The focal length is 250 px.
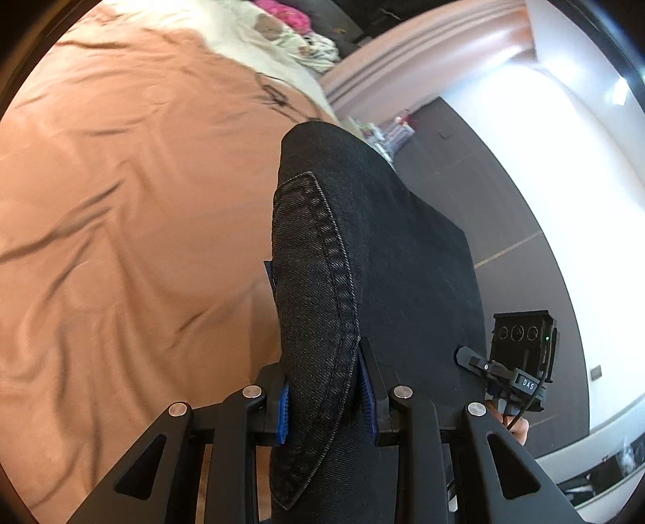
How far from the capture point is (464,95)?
1.241m

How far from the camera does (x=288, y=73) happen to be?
775 millimetres

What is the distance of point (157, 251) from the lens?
0.205 metres

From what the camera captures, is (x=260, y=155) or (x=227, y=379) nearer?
(x=227, y=379)

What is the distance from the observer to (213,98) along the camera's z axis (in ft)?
1.125

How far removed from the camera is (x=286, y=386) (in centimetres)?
8.6

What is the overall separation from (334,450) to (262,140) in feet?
1.591

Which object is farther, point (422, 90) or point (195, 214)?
point (422, 90)

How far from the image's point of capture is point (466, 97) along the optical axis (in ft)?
4.062

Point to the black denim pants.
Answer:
(363, 258)

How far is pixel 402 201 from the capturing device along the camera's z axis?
17.7cm

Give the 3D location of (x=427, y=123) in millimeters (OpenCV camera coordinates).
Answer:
(781, -1141, 1466)

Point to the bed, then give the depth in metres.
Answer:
[121, 202], 0.187 metres

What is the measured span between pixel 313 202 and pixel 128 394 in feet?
0.636

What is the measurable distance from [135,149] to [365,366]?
33.4 cm

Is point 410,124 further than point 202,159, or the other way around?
point 410,124

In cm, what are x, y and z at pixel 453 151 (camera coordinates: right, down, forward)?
(88.8, -85.4, 135.8)

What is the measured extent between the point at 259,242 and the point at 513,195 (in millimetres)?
1528

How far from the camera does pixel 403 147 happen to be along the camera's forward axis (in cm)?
159.6
